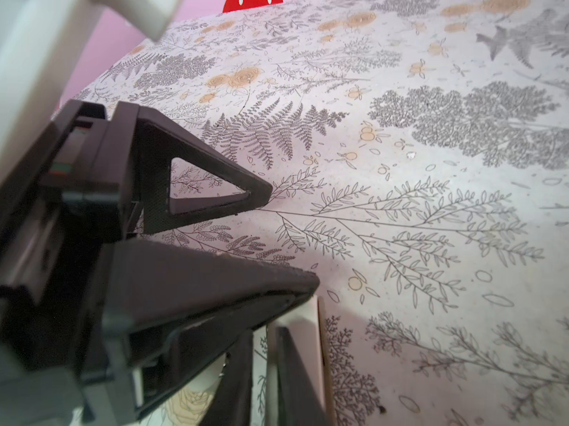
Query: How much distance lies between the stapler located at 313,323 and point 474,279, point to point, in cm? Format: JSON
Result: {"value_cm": 8.9}
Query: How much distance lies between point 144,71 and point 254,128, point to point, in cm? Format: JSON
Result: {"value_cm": 32.3}
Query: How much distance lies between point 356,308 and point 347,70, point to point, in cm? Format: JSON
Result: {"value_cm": 23.6}
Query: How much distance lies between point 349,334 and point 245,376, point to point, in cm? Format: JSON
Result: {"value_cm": 7.5}
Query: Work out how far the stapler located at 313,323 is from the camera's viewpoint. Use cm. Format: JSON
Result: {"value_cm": 10.7}
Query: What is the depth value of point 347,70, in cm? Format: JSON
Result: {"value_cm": 26.5}
